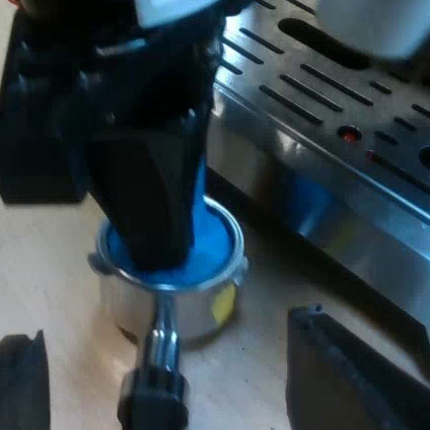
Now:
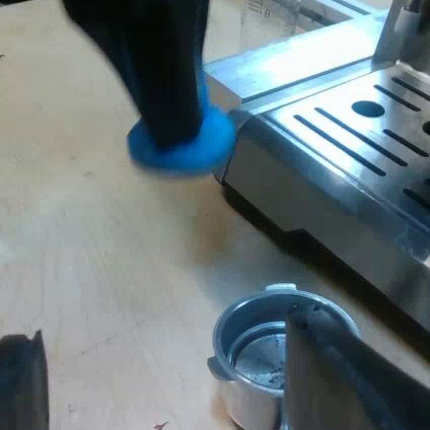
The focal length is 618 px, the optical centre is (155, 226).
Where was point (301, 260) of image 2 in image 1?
hidden
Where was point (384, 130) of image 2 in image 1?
[242, 29]
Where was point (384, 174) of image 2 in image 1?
[241, 73]
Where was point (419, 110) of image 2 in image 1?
[274, 8]
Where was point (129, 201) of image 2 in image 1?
out of view
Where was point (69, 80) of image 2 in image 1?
out of view
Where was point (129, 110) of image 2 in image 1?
out of view
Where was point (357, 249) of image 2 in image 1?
[218, 151]
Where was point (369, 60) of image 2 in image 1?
out of view
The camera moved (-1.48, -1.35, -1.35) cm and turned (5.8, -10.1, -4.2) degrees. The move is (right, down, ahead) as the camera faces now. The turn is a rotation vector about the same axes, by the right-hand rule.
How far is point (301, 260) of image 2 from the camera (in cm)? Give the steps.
In image 1: hidden, so can't triangulate
Depth by eye ≈ 34.6 cm
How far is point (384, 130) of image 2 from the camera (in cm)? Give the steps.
In image 1: (242, 29)
Lens distortion: small
Corrected for the turn = (242, 29) rotated by (-5.8, 10.1, 4.2) degrees = (366, 100)
Shift in y = 100 - 130 = -30 px
Pixels from centre = 100 - 226 = -126 px
Depth = (focal length × move down - pixels from centre × move ahead) / shift = (618 × (-1.35) - (-126) × (-1.35)) / (-30) = (-834.3 - 170.1) / (-30) = -1004.4 / (-30) = 33.5 cm
